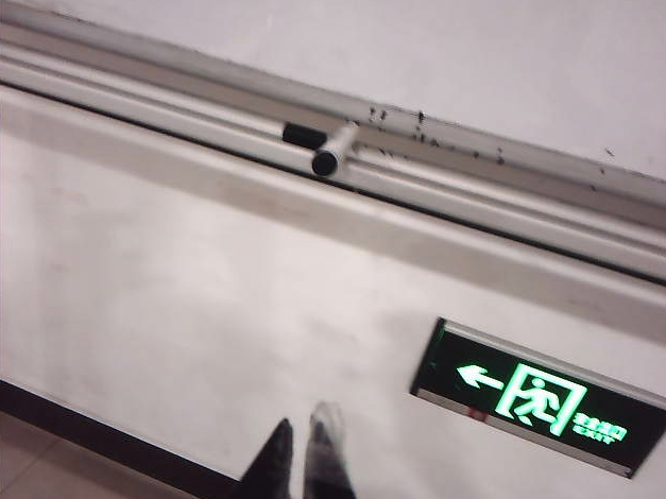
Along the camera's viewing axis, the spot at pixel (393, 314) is 79cm out.
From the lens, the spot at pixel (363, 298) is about 80cm away.
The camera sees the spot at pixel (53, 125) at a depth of 84cm.
